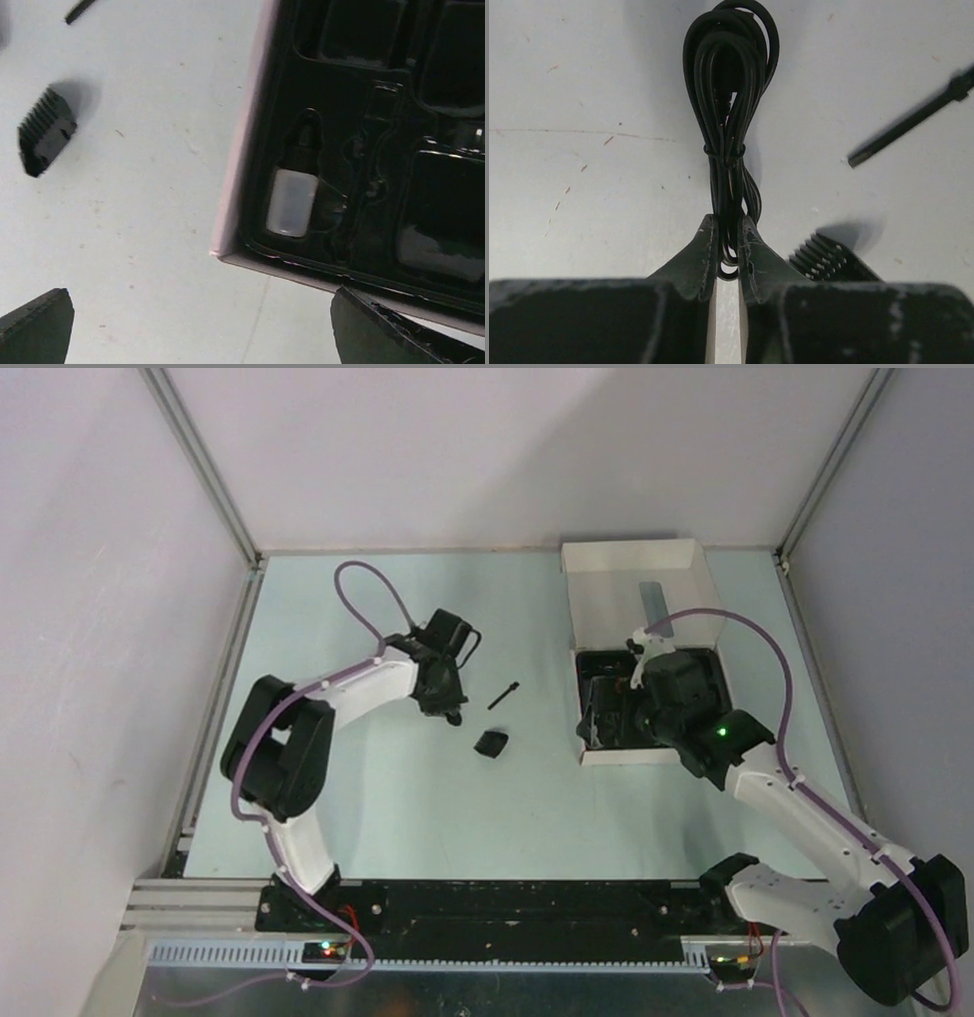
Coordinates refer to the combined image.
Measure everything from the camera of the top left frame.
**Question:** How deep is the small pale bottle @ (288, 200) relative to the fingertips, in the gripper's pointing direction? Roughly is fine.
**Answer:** About 3 inches.

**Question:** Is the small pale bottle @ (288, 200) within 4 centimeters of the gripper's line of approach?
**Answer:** No

